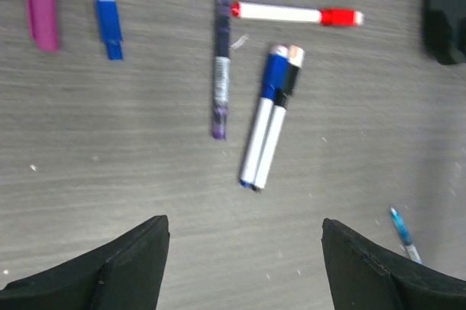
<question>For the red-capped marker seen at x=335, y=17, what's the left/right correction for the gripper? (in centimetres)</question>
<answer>Maybe 6.9 centimetres to the right.</answer>
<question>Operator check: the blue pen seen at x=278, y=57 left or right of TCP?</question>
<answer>Looks like right.</answer>
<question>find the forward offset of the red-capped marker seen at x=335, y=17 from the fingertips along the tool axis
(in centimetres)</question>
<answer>About 18.5 centimetres.</answer>
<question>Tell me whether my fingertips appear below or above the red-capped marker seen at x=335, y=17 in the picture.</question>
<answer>The fingertips appear below the red-capped marker seen at x=335, y=17 in the picture.</answer>
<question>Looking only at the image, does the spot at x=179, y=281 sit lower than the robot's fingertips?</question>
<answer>Yes.</answer>
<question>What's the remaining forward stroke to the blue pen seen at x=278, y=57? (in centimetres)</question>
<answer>Roughly 15.0 centimetres.</answer>
